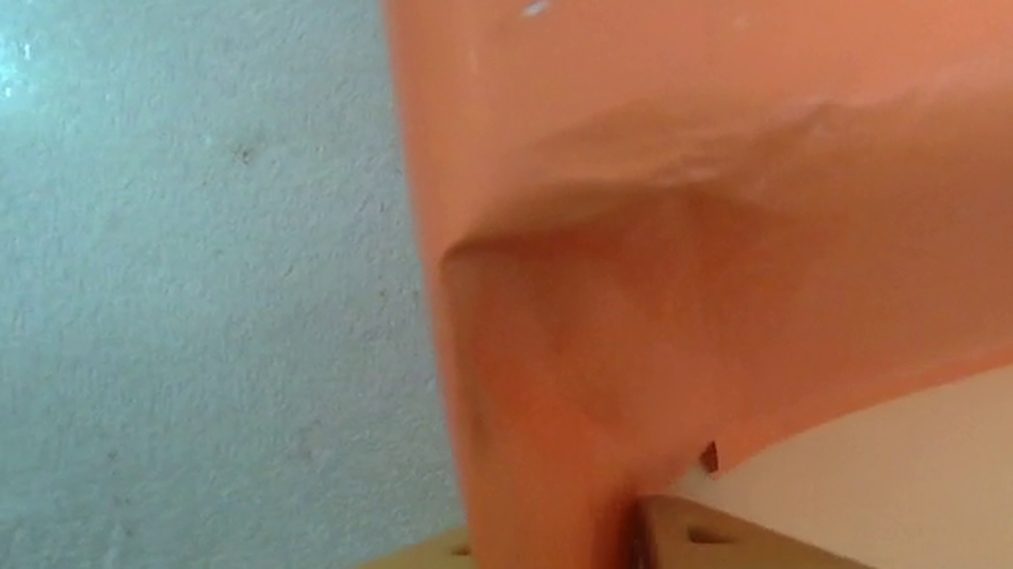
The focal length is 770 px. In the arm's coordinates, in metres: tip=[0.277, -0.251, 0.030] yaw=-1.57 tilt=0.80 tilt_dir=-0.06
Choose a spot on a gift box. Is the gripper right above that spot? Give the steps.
Gift box: at (986, 517)
Where the gripper would land: (584, 533)
Gap right in the image ≈ 0.058 m
Gap up in the image ≈ 0.002 m
Image right, in the arm's axes = (cos(yaw), sin(yaw)) = (cos(-1.57), sin(-1.57)) = (0.001, -1.000)
Image up, in the arm's axes = (-sin(yaw), cos(yaw)) = (1.000, 0.001)
Move = gap right * image right + gap up * image up = 0.058 * (0.001, -1.000) + 0.002 * (1.000, 0.001) = (0.002, -0.058) m
Goal = tip + move = (0.277, -0.251) + (0.002, -0.058) = (0.279, -0.309) m
Length of the move = sqrt(0.002^2 + (-0.058)^2) = 0.058 m
Lined up (within 0.02 m)? 0.058 >= 0.02, so no
